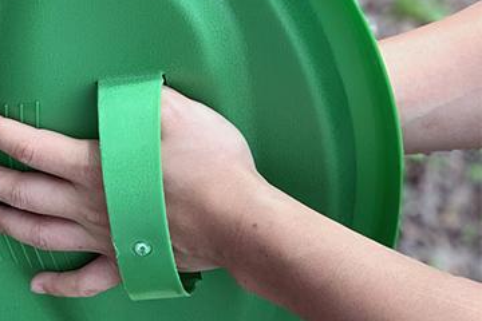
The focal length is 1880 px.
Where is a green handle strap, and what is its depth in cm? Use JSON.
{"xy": [138, 186], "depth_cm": 97.3}
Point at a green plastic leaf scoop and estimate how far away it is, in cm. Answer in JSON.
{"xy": [78, 44], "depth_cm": 100.8}
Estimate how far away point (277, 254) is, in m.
0.951
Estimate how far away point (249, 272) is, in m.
0.972
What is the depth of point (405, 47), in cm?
109.3
